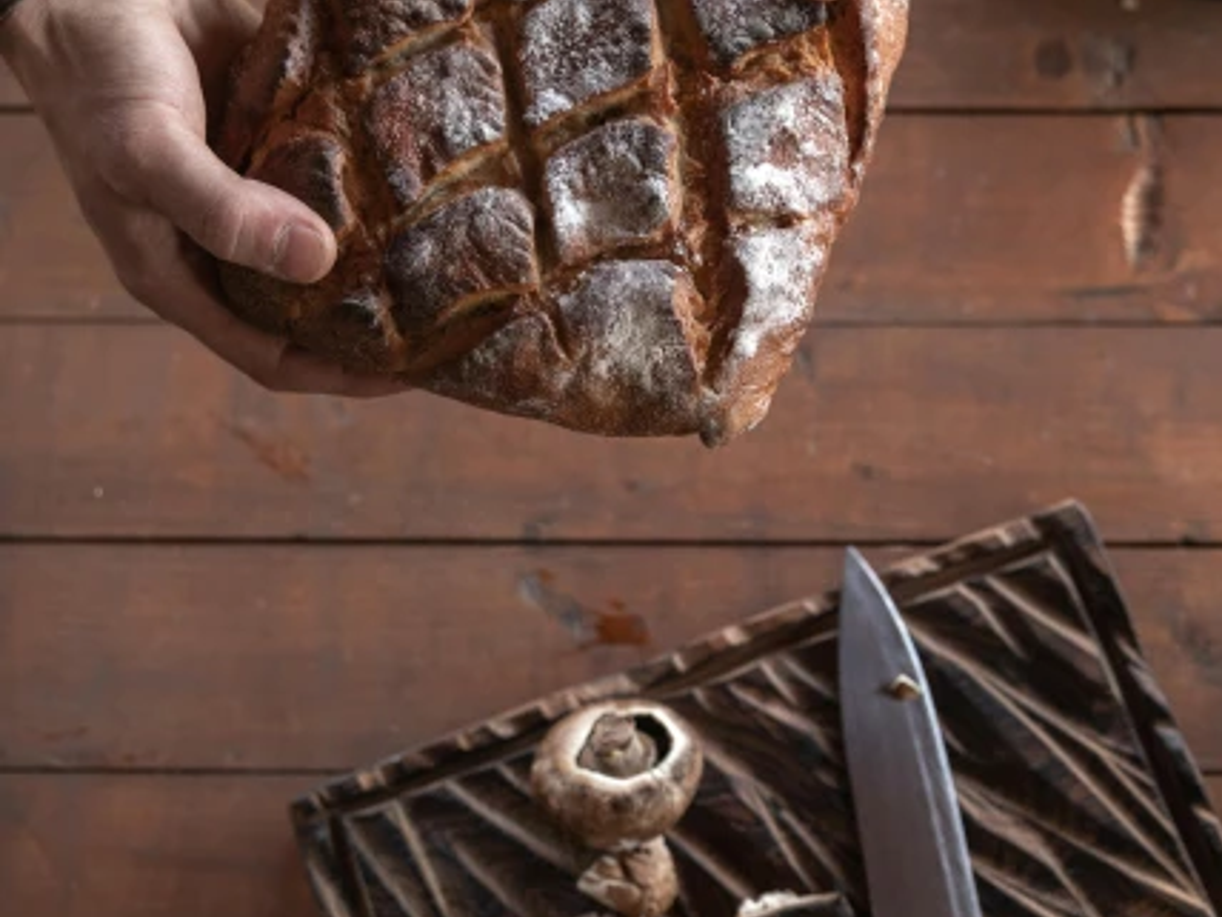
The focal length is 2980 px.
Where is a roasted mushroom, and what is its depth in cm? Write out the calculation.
Location: (618, 772)
Opposite edges: (535, 789), (700, 755)
Span in pixels = sqrt((700 - 535)^2 + (789 - 755)^2) = 168 px
Physical span ≈ 5.4 cm
Depth = focal length * physical span / span in pixels = 2980 * 5.4 / 168 = 95.8 cm
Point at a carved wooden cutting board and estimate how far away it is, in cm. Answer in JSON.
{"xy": [760, 815], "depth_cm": 98.9}
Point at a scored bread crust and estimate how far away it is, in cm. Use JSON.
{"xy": [561, 118], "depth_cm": 83.5}
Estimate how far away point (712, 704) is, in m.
0.997
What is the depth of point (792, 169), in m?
0.840
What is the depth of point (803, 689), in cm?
99.7
